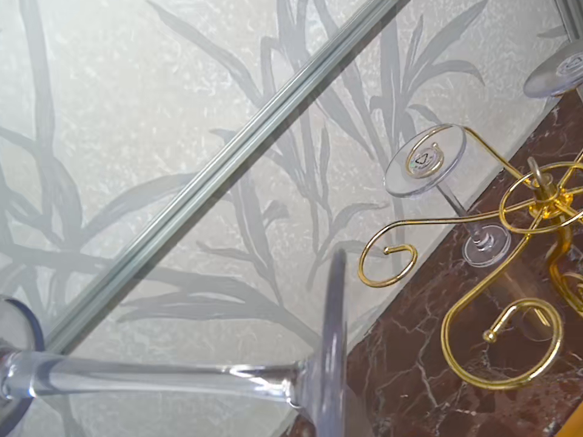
| distance the surface at (x=275, y=176) to the surface at (x=395, y=376) | 358 mm |
| est. distance the surface at (x=134, y=25) to the surface at (x=440, y=14) | 513 mm |
| the surface at (x=41, y=145) to the surface at (x=111, y=141) dist | 81 mm |
| the surface at (x=275, y=176) depth | 681 mm |
| viewer distance to the surface at (x=41, y=145) | 566 mm |
| shallower of the surface at (x=440, y=14) and the surface at (x=111, y=141) | The surface at (x=111, y=141) |
| foreground pick, the surface at (x=336, y=393) vs the surface at (x=134, y=25) | The surface at (x=336, y=393) |
